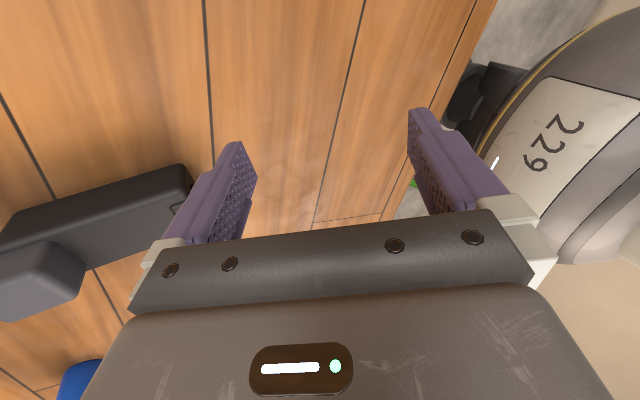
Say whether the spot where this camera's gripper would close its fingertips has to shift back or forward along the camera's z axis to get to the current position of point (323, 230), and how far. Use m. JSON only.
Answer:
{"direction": "back", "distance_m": 0.081}

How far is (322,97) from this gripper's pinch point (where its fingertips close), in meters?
0.110

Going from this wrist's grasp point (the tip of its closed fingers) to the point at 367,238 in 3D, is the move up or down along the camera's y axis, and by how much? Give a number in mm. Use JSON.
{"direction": "down", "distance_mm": 42}

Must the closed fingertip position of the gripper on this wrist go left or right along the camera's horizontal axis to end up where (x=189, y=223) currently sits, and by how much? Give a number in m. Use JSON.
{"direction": "left", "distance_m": 0.054}

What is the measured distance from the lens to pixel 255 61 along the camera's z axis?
7.80 inches

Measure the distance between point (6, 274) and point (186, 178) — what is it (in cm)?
11.9

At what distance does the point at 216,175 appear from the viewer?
0.122 metres

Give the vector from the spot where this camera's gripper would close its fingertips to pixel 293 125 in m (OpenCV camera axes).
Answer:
(-0.029, -0.041, 0.094)

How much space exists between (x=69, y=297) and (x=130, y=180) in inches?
3.62

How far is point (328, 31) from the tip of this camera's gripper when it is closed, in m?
0.120

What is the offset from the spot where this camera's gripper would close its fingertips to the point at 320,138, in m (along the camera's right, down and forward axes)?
(-0.003, -0.033, 0.115)

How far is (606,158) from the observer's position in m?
0.228

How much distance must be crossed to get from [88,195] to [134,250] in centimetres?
5.5

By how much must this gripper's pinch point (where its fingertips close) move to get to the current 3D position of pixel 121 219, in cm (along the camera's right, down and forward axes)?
(-15.1, 4.6, 3.7)

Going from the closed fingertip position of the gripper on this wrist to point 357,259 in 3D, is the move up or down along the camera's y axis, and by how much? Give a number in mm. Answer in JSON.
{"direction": "down", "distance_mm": 46}

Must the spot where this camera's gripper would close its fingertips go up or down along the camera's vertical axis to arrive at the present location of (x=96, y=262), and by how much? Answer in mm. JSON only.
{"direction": "down", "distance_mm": 82}

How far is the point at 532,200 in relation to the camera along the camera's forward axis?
27.5cm

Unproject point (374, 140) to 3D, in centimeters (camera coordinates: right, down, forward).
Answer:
(6.4, -7.0, 29.6)

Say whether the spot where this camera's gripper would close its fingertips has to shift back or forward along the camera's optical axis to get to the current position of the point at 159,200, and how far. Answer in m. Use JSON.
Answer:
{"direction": "forward", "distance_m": 0.040}

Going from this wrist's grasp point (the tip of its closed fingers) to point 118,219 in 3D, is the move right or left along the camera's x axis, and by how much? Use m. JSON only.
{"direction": "left", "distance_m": 0.153}
